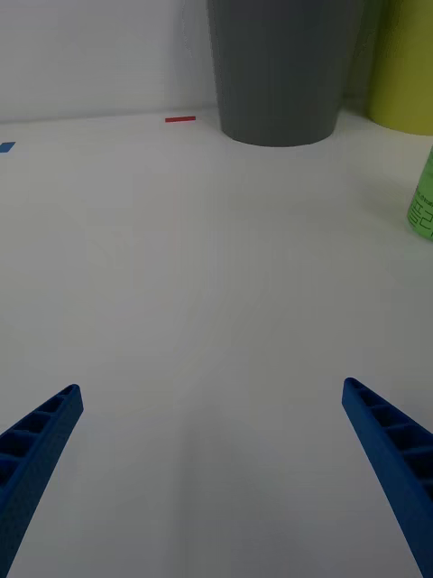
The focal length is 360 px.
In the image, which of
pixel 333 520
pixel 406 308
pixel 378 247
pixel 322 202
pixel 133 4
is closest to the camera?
pixel 333 520

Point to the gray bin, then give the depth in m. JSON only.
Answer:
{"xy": [280, 68], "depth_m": 0.372}

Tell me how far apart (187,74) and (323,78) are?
0.745 feet

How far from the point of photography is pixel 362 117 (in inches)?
19.66

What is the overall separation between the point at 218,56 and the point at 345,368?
379mm

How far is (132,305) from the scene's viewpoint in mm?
244

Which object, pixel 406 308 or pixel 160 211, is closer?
pixel 406 308

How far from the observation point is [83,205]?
35.1cm

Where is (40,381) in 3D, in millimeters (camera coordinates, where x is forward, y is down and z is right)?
(203, 52, -101)

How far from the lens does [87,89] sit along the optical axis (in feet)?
1.732

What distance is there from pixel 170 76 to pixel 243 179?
264mm

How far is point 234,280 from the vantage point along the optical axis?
0.846 ft

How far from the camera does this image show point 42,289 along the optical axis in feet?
0.860

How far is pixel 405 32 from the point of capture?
396mm

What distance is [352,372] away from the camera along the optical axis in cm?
19.7

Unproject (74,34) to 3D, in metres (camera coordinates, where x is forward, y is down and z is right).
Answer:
(0.480, -0.350, -0.192)

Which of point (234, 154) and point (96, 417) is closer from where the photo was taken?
point (96, 417)

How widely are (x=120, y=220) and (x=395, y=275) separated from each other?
0.770 feet
